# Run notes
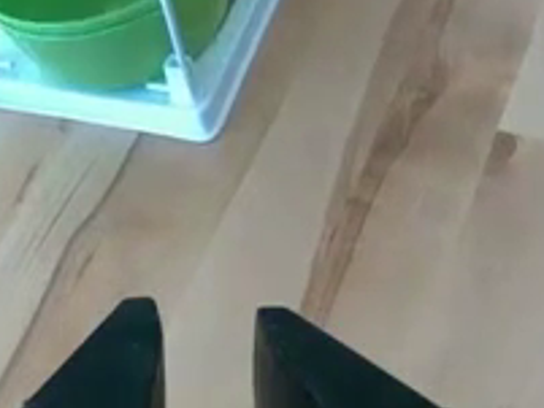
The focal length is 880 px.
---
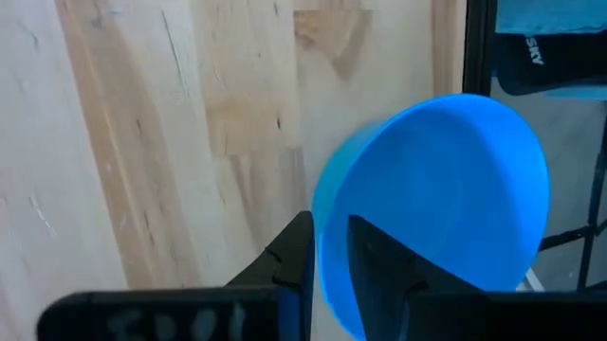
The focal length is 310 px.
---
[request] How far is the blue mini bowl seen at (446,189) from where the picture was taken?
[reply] 17.4cm
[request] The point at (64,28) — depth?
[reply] 11.2cm
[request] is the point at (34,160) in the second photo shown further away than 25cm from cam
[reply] no
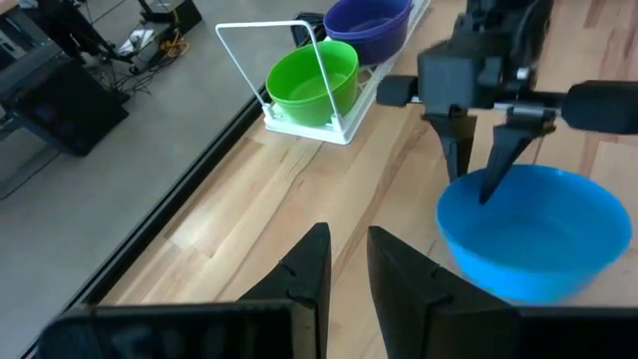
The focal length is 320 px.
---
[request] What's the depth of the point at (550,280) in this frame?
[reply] 19.4cm
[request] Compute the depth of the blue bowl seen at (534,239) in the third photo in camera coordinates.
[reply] 25.8cm
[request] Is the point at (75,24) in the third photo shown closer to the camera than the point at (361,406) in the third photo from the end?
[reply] no
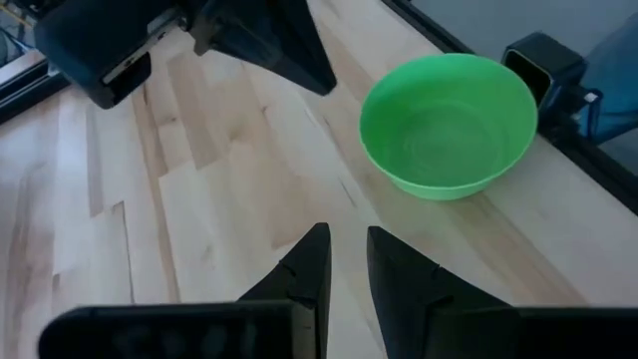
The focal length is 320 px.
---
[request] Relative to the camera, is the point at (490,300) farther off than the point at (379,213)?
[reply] no
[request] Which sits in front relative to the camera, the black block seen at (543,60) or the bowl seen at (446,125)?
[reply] the black block
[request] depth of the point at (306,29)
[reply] 17.6cm
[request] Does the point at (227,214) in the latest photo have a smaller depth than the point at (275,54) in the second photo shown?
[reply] no
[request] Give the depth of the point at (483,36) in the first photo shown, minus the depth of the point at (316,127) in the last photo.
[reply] 7.8cm
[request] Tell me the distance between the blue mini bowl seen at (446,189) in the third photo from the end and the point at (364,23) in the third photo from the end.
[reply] 10.0cm
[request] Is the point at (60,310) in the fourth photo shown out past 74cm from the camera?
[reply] no
